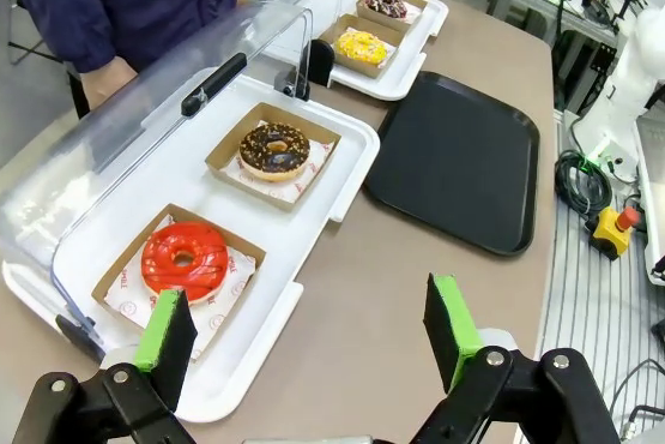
distance from camera to the red donut at column 186, row 252?
Answer: Approximately 452 millimetres
Tell me the width of the chocolate donut at column 274, row 150 in the real world.
Answer: Approximately 89 millimetres
I need the actual distance from the chocolate donut at column 274, row 150 to the white plastic tray at column 218, row 381, not the on-screen one.
Answer: Approximately 298 millimetres
Of the two, the chocolate donut at column 274, row 150 and the white plastic tray at column 218, row 381, which one is farther back?
Answer: The chocolate donut
